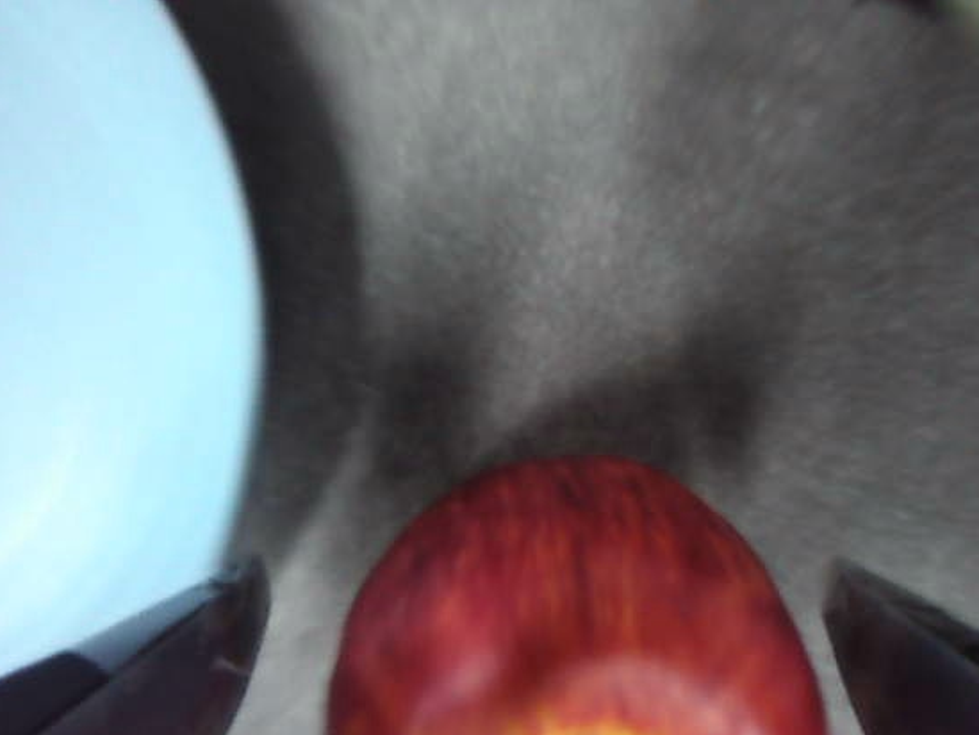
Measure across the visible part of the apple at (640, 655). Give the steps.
Actual size ≈ 5.9 cm
Opposite edges: (339, 655), (806, 655)
Size in pixels = 806 - 339 = 467 px
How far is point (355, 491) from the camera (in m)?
0.157
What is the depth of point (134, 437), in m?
0.149
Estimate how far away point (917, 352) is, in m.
0.154
